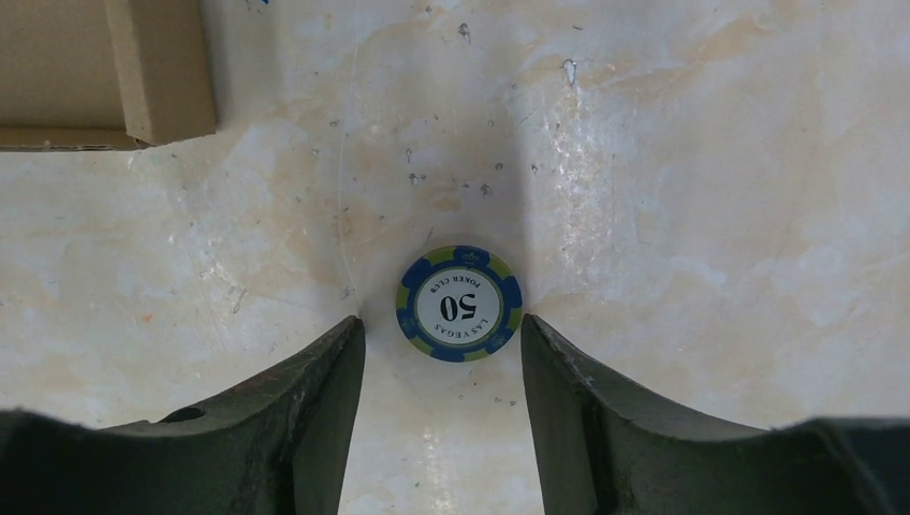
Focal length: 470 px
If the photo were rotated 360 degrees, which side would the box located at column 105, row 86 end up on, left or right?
Left
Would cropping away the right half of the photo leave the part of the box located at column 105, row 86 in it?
Yes
